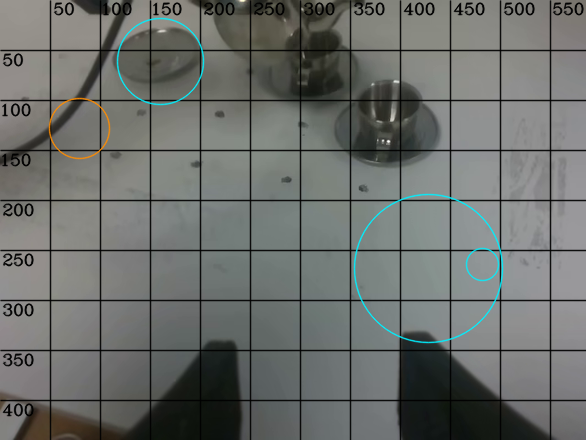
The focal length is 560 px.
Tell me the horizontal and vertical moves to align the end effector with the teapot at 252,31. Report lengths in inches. 1.0 in to the left / 1.6 in up
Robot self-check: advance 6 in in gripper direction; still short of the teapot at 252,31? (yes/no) yes
